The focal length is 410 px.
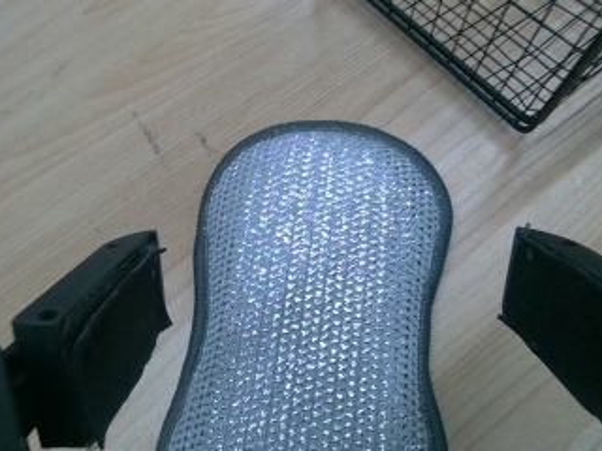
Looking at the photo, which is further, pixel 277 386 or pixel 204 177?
pixel 204 177

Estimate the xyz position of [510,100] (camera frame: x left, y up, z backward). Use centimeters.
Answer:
(-8.9, 5.3, -17.5)

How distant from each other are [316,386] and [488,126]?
12.7cm

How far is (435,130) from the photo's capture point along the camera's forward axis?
177 millimetres

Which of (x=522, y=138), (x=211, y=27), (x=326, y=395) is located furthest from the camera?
(x=211, y=27)

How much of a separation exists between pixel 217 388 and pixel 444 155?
0.128 meters

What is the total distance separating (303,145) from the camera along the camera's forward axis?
167 millimetres

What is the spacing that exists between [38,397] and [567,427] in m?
0.154

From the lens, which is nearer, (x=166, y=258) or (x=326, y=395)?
(x=326, y=395)

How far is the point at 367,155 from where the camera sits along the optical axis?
16.4 centimetres

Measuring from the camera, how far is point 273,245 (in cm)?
15.2

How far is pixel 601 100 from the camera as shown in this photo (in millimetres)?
171

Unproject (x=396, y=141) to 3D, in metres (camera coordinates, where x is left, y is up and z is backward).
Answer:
(-0.039, 0.034, -0.168)

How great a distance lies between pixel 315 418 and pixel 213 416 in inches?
1.34

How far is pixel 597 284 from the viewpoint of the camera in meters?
0.072

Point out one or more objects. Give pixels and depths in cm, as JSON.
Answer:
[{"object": "sponge", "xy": [320, 282], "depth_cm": 14.6}]

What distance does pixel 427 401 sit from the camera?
13.4cm

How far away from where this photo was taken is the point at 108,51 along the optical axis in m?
0.215
